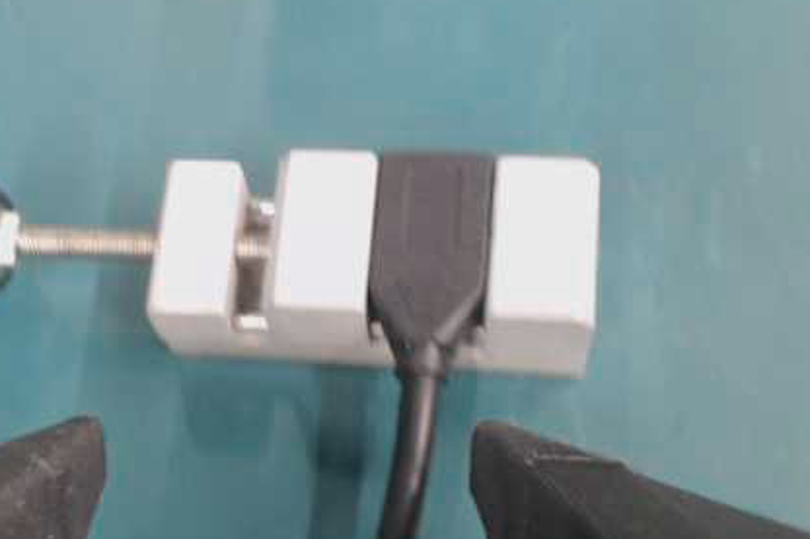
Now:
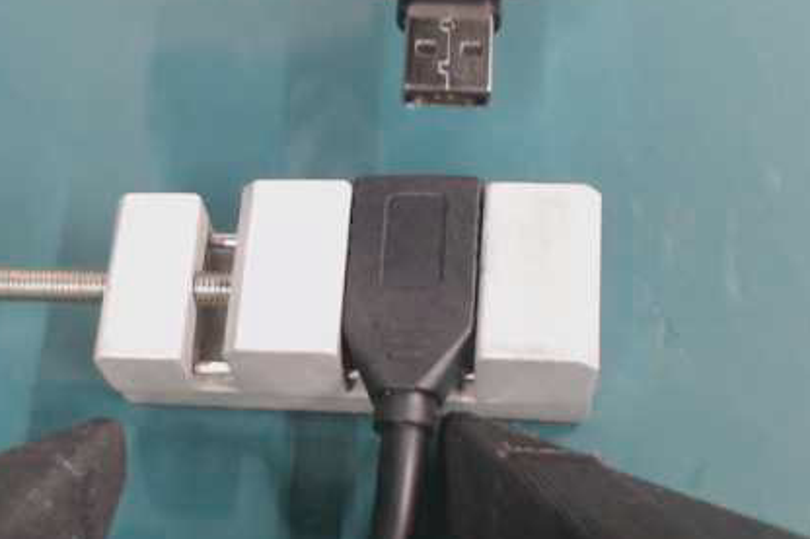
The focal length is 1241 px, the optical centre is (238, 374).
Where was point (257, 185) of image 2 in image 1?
[293, 155]
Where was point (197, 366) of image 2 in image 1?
[237, 321]
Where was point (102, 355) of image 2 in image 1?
[153, 309]
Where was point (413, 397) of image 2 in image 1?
[430, 351]
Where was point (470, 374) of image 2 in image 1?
[480, 329]
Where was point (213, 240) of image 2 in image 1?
[252, 205]
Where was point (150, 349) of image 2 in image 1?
[196, 304]
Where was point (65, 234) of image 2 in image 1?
[117, 199]
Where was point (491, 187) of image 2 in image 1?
[501, 161]
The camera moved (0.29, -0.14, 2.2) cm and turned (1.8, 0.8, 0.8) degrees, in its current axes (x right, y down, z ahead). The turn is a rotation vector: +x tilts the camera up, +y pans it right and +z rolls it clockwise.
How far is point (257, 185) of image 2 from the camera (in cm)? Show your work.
In image 1: (293, 155)
Lens distortion: small
Without the rotation = (293, 155) rotated by (-1.8, -0.8, -0.8) degrees = (273, 194)
Disparity in x = 273 - 257 = 16 px
Pixels from centre = 273 - 238 = 35 px
Depth = (focal length * move right - pixels from centre * move ahead) / disparity = (1241 * 0.29 - 35 * 2.2) / 16 = (359.89 - 77) / 16 = 282.89 / 16 = 17.7 cm
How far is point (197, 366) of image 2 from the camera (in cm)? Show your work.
In image 1: (237, 321)
Lens distortion: small
Without the rotation = (237, 321) rotated by (-1.8, -0.8, -0.8) degrees = (219, 360)
Disparity in x = 219 - 197 = 22 px
Pixels from centre = 219 - 238 = -19 px
Depth = (focal length * move right - pixels from centre * move ahead) / disparity = (1241 * 0.29 - (-19) * 2.2) / 22 = (359.89 - (-41.8)) / 22 = 401.69 / 22 = 18.3 cm
